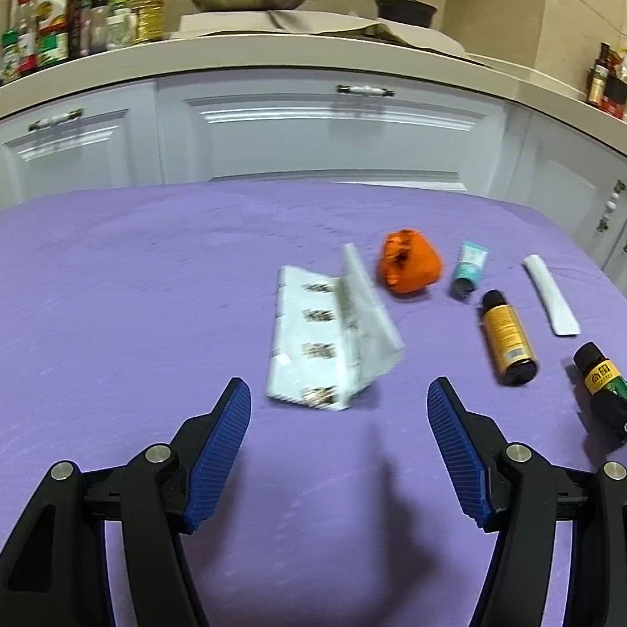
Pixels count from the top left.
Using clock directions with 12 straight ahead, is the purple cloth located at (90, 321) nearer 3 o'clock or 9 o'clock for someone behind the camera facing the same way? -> 9 o'clock
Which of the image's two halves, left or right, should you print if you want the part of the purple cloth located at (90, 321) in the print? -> left
